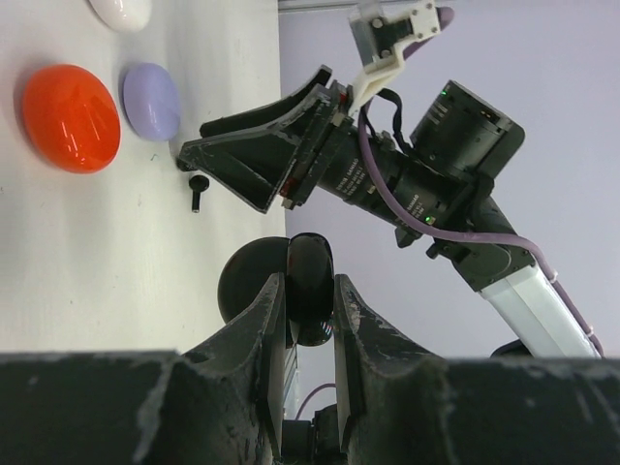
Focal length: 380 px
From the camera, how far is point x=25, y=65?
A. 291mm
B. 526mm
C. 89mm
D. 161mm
D
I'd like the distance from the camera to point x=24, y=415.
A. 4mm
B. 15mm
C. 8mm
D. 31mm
D
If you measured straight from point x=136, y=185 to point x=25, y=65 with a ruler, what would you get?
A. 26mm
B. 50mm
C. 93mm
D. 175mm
C
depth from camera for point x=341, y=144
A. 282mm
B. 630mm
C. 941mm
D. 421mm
A
